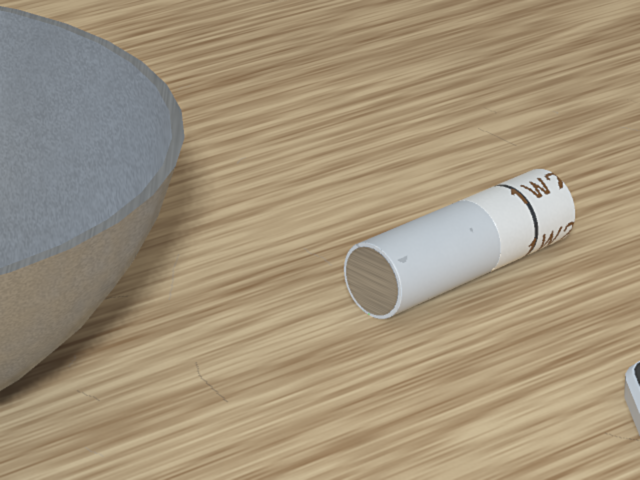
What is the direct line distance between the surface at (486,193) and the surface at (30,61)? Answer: 127 millimeters
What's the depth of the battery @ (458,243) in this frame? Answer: 681 millimeters
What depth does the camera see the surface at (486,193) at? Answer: 699 millimeters
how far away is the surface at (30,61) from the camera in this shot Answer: 689 millimeters
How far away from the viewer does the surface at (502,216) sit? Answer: 693 millimeters
